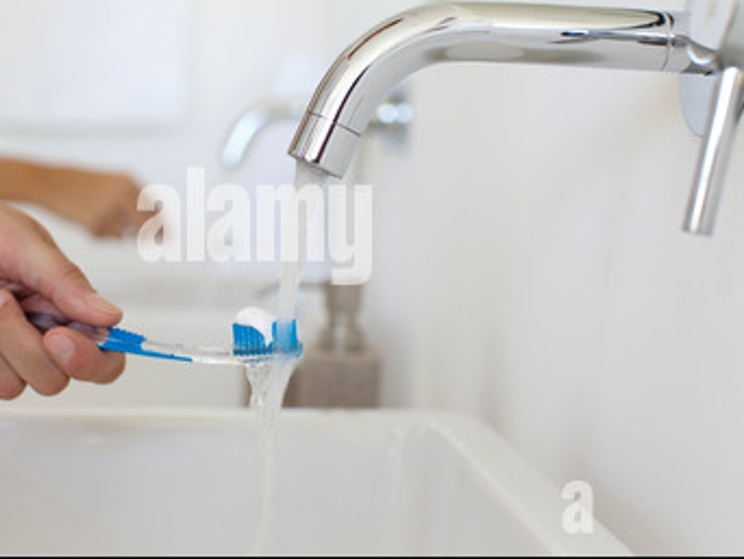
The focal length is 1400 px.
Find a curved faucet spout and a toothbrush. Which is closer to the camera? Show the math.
Curved faucet spout: at (477, 42), depth ~ 62.1 cm
Toothbrush: at (242, 351), depth ~ 73.9 cm
Depths: 62.1 < 73.9
Closer to the camera: curved faucet spout
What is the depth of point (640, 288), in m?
0.732
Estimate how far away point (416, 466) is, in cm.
86.2
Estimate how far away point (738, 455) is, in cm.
65.0
